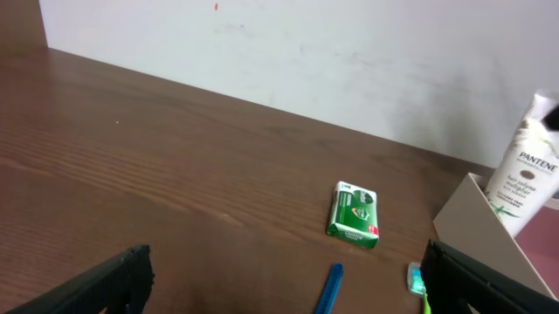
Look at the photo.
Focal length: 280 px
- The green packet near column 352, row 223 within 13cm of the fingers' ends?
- nope
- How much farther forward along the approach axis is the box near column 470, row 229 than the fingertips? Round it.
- 19cm
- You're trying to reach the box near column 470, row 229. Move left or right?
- right
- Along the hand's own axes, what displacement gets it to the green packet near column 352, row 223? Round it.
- 8cm right; 14cm down; 19cm forward
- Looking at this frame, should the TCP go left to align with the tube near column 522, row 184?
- nope
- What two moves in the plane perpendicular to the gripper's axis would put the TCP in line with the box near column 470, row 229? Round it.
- 22cm right; 15cm down
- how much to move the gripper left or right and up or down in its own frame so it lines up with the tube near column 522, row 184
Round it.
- 25cm right; 8cm down
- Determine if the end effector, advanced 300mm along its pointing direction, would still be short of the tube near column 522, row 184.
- nope
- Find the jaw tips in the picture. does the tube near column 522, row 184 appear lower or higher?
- higher
